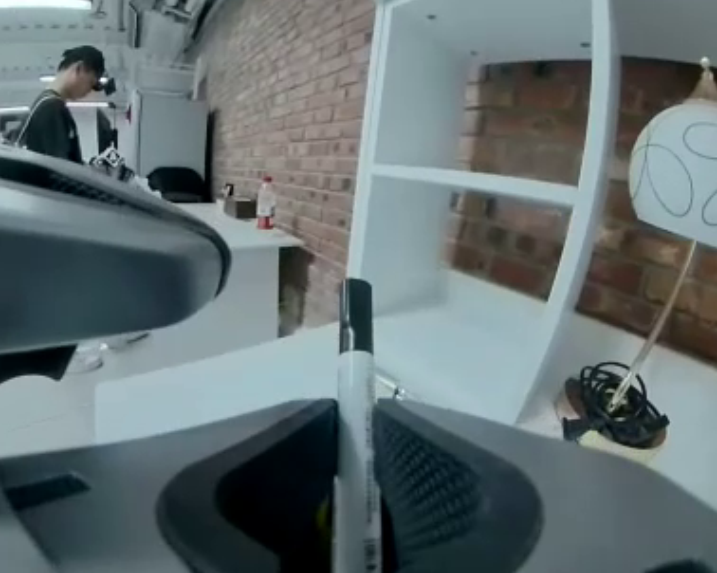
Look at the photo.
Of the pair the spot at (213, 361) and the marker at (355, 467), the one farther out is the spot at (213, 361).
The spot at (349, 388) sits 11.8cm from the camera.
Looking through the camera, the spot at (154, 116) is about 153.5cm away.
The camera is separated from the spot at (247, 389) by 31.0cm.
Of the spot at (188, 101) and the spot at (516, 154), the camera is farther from the spot at (188, 101).
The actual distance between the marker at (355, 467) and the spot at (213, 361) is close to 30.3cm.
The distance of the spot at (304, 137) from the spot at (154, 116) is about 144.6cm.
